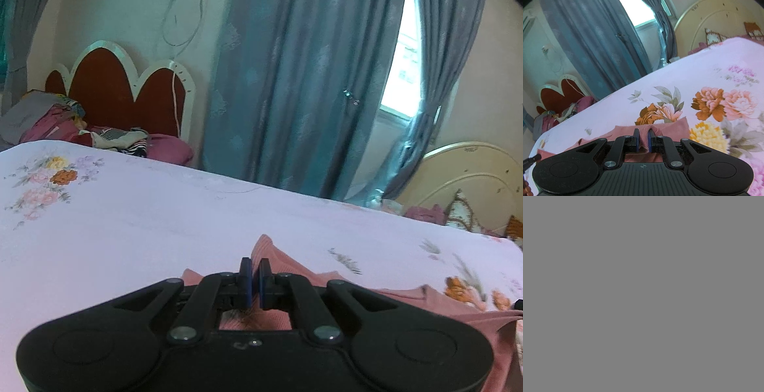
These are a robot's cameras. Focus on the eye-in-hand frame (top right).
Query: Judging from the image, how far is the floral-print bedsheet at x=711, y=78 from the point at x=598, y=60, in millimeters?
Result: About 1175 mm
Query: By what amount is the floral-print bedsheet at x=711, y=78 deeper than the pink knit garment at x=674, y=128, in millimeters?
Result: About 58 mm
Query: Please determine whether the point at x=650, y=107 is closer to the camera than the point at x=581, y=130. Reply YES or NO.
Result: YES
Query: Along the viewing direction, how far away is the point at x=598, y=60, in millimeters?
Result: About 1136 mm
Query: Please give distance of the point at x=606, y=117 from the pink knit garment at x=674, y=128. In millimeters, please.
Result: About 263 mm
